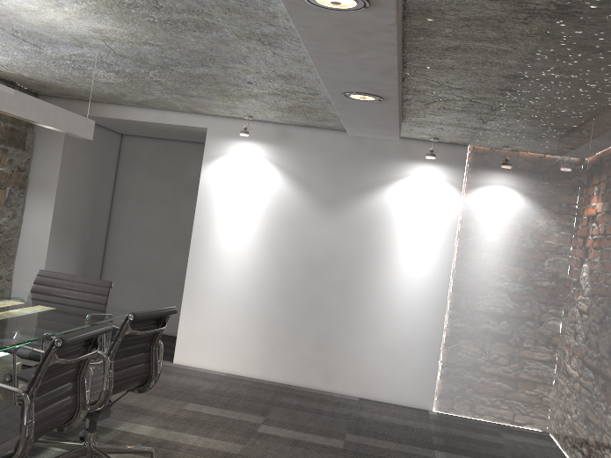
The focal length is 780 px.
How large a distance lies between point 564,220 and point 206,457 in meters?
2.73

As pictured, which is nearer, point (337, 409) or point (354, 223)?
point (337, 409)

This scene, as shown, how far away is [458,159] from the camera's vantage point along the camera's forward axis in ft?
20.9

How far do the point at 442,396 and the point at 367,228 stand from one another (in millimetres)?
1547

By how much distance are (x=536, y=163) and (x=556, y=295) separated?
30.0 inches

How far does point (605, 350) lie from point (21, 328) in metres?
2.47

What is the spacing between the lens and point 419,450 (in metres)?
5.11

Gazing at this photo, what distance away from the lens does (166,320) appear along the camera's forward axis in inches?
149

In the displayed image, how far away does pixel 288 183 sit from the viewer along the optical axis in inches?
258

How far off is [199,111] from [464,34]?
371 centimetres

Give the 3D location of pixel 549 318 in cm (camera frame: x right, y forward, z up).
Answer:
(66, 219, -24)

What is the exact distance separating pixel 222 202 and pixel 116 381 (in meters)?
3.29

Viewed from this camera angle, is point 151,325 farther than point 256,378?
No

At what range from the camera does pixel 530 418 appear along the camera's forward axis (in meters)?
2.27

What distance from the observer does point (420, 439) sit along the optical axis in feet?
17.7

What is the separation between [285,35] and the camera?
137 inches

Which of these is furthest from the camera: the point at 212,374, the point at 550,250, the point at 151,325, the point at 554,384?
the point at 212,374

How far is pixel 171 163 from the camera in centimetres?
808

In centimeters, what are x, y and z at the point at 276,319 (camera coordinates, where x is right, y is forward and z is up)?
(-24, 654, -75)

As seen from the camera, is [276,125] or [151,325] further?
[276,125]

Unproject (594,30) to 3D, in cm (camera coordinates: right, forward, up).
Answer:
(76, 209, 52)

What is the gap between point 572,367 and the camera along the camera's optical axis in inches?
72.7

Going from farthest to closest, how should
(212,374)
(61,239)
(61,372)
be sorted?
(61,239) > (212,374) > (61,372)
